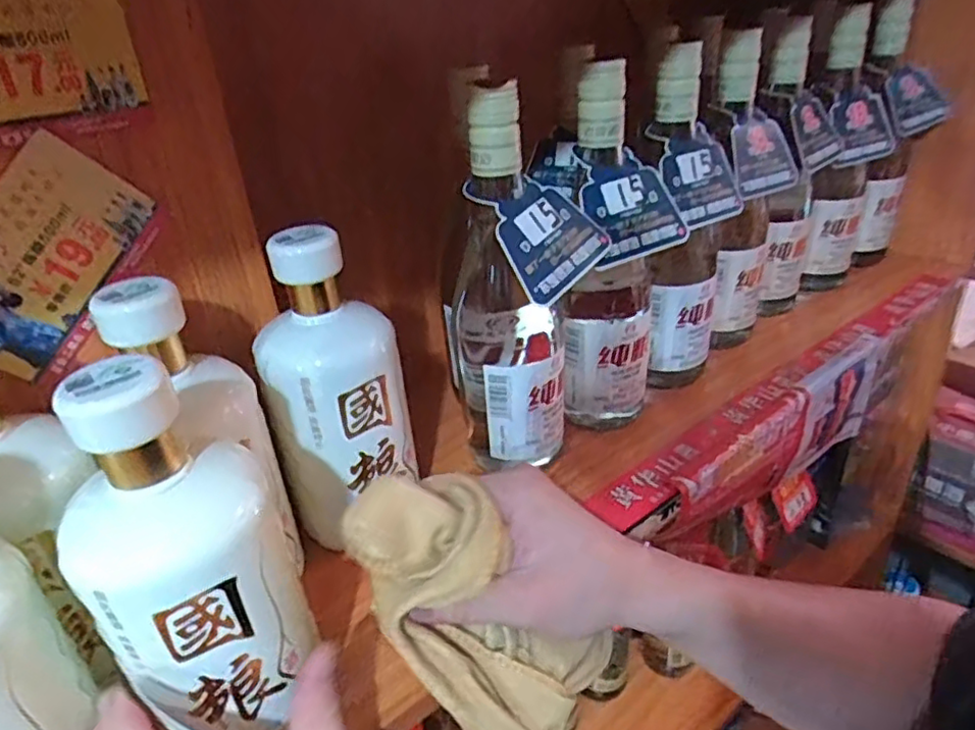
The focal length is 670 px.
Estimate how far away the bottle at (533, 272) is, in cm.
42.1
